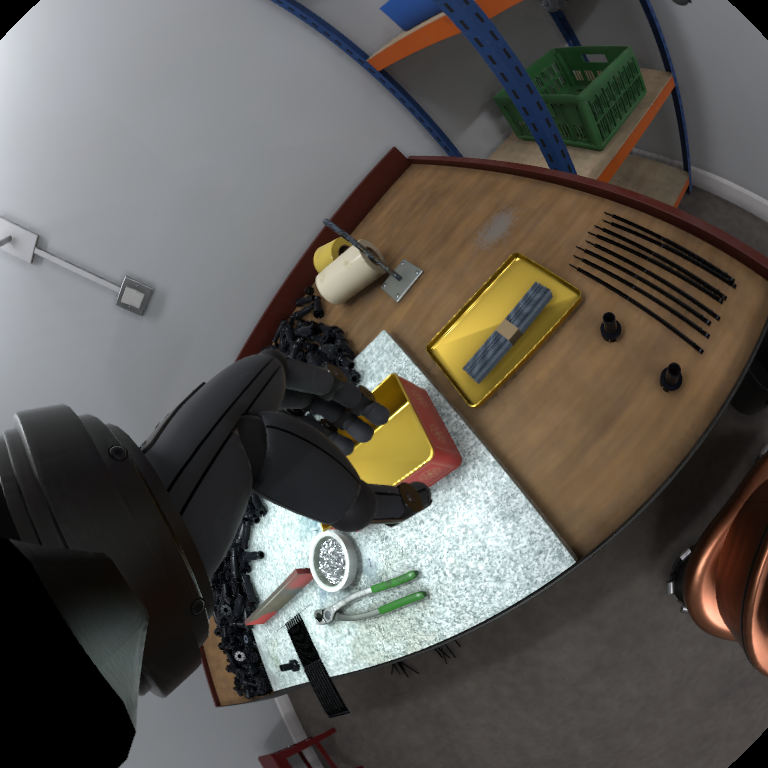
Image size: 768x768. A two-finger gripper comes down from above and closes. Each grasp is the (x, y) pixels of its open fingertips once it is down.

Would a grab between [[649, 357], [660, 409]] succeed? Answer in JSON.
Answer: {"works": false, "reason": "slips"}

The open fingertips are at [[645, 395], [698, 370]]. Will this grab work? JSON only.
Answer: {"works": true}

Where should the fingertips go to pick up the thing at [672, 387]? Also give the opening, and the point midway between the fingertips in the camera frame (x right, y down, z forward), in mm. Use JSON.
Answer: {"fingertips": [[650, 372], [689, 390]], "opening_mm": 45, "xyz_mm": [263, -2, 200]}

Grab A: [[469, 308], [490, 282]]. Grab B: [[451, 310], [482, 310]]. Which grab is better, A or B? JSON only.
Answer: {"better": "B", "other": "too_narrow"}

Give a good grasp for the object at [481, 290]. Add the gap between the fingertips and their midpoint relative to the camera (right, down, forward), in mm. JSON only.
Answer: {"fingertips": [[469, 289], [491, 302]], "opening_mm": 46, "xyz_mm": [130, -120, 395]}

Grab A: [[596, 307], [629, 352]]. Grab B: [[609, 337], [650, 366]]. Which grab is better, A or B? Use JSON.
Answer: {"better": "A", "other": "finger_hits_object"}

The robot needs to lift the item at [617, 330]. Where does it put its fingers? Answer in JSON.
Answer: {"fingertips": [[591, 334], [631, 328]]}

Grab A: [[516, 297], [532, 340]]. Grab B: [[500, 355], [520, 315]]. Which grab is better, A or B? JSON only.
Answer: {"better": "A", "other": "too_narrow"}

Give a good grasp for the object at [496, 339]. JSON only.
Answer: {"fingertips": [[485, 333], [532, 343]]}

